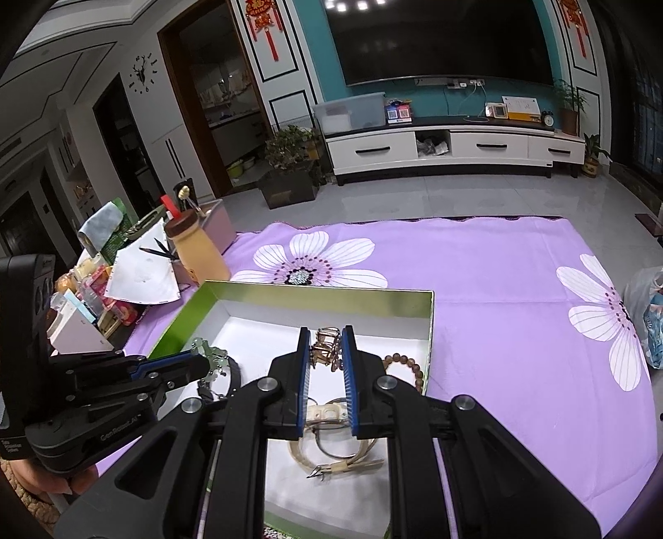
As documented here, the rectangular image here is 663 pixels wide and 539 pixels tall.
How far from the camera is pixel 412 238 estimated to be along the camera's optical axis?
39.0 cm

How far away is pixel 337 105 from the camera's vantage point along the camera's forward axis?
1.425 meters

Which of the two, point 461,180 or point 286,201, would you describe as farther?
point 286,201

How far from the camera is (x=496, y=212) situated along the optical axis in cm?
113.2

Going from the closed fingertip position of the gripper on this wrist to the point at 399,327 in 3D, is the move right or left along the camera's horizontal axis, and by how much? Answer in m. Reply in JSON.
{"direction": "right", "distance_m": 0.070}

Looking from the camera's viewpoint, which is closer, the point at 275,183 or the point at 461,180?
the point at 461,180

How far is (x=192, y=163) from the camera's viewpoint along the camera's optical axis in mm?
2276

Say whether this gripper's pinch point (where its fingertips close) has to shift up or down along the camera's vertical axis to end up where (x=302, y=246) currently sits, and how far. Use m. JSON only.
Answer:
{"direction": "up", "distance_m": 0.077}

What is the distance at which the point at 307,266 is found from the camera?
1.322ft

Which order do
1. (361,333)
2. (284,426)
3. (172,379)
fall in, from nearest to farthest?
1. (284,426)
2. (172,379)
3. (361,333)

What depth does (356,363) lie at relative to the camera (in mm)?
90

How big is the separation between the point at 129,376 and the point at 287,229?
1.341 ft

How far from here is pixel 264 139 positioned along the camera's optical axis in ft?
11.408

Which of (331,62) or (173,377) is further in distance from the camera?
(331,62)

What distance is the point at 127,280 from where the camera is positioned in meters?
0.377

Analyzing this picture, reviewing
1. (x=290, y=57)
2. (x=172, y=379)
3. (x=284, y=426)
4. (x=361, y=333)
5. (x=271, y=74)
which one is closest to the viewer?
(x=284, y=426)

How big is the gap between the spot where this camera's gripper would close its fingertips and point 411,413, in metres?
0.073

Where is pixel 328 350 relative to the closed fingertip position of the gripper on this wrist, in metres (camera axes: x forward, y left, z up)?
(-0.008, 0.001, -0.003)

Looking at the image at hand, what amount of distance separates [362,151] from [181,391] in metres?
1.684

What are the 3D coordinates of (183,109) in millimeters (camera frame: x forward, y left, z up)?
(1869, 1443, 1593)

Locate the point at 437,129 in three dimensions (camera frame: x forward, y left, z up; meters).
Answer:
(1.365, -0.711, 0.907)

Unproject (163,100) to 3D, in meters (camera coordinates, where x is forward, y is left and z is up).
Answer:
(1.787, 1.695, 1.740)

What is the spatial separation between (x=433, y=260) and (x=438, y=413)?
11.92 inches

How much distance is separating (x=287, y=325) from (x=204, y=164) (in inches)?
103.00

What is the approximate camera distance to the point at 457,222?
0.392 meters

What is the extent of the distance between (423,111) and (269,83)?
4.021ft

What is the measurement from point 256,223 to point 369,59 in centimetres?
145.6
